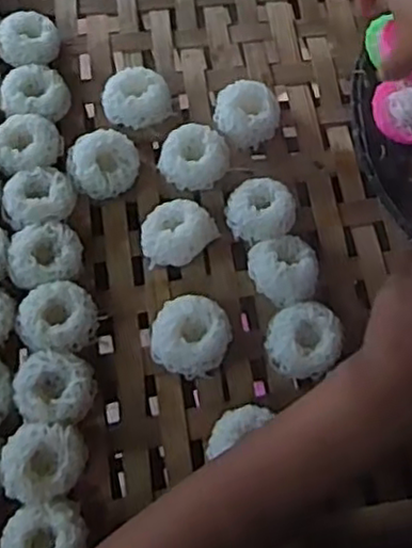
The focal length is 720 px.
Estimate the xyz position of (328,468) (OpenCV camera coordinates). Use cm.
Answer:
(6.7, 10.3, 40.4)

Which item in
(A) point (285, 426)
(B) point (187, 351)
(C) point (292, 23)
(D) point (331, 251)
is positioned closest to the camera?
(A) point (285, 426)

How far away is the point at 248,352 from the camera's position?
529 mm

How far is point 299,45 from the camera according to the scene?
617 millimetres

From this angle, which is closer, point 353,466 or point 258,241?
point 353,466

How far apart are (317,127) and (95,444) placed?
0.978 ft

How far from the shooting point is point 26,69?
1.871 ft

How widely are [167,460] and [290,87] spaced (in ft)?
1.027

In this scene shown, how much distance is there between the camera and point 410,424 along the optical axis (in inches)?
16.64

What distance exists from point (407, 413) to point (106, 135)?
296mm

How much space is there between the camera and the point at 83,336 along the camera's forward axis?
51.9 centimetres

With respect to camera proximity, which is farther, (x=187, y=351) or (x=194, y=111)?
(x=194, y=111)

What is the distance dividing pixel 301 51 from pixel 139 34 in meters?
0.145

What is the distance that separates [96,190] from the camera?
1.809 ft

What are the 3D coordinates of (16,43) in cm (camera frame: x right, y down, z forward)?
(-15.4, -18.8, 57.7)

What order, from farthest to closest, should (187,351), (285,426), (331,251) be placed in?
(331,251), (187,351), (285,426)

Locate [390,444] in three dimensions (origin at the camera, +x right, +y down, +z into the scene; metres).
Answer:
(0.104, 0.094, 0.416)

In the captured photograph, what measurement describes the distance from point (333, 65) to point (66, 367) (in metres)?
0.334

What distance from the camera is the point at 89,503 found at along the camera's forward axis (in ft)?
1.644

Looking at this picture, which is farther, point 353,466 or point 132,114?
point 132,114

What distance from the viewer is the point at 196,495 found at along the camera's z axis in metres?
0.393

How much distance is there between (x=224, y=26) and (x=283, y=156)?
13.9 cm

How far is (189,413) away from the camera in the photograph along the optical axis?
20.32 inches
